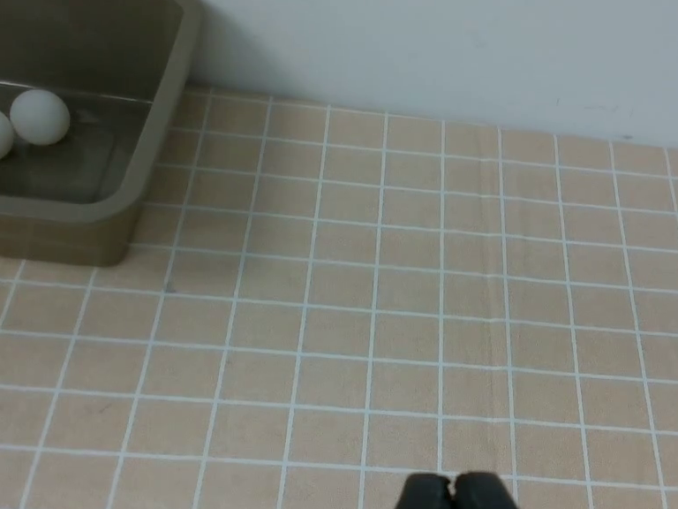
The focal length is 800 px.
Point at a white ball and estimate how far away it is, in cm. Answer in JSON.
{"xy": [41, 117], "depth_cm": 58.3}
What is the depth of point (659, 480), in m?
0.518
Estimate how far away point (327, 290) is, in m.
0.567
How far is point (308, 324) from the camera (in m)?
0.549
